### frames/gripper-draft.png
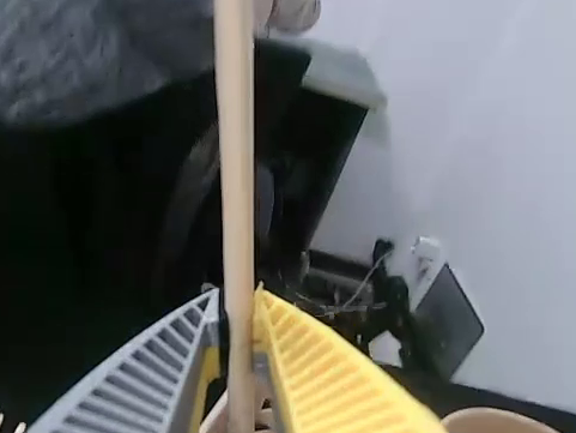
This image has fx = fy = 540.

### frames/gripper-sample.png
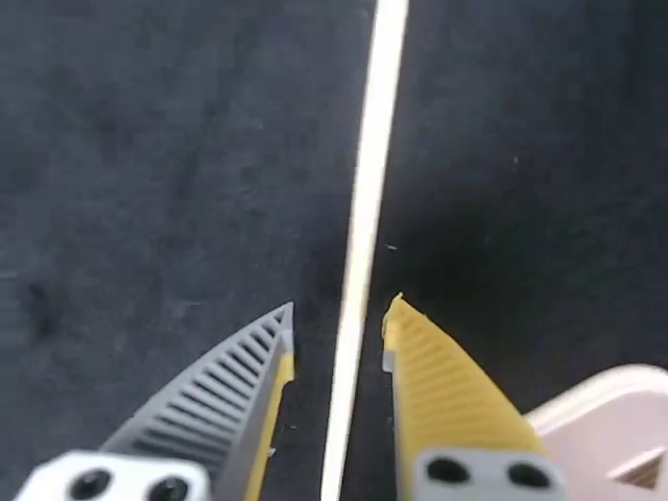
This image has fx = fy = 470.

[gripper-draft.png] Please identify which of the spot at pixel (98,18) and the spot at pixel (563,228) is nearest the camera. the spot at pixel (98,18)
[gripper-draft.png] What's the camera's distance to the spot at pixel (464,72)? Approximately 1.42 m.
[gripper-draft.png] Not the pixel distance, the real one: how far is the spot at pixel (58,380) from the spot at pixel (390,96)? The distance is about 1.30 m.
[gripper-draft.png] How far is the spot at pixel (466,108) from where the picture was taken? Roughly 1.42 m.
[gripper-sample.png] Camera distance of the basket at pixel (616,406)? Approximately 0.14 m.
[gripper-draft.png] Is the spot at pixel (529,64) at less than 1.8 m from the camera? Yep.
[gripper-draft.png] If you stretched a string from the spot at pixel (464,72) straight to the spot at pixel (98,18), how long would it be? Best guess: 1.27 m.
